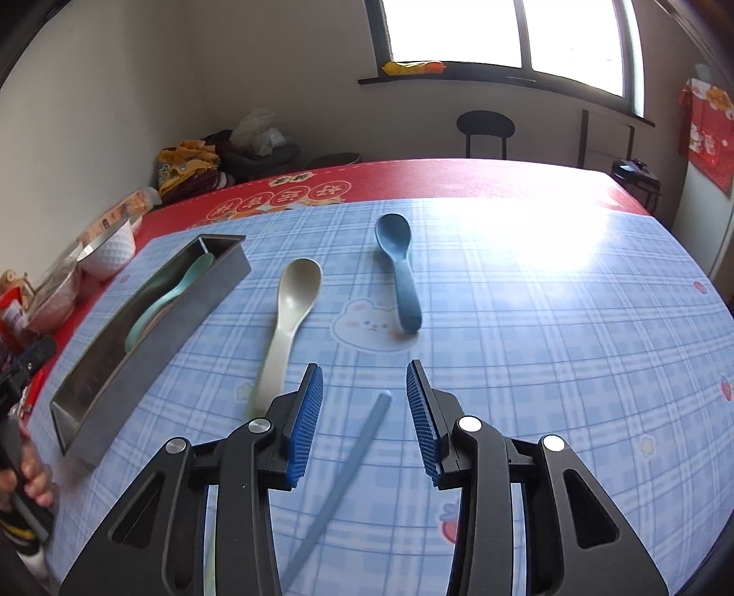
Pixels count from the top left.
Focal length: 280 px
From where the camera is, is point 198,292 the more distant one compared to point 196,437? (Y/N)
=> Y
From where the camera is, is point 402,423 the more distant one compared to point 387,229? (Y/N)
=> N
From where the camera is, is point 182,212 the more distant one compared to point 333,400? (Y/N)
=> Y
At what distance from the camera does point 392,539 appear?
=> 4.1 in
